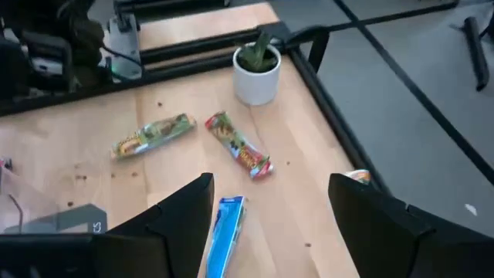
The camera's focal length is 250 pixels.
In image terms, the vertical direction the blue bar at column 224, row 233 must move to reach the red bar at column 237, row 144 is up.
For the green bar at column 151, row 134 to be centred across the width of the image, it must move to the right.
Horizontally in the image, the green bar at column 151, row 134 is, relative to the red bar at column 237, row 144, to the left.
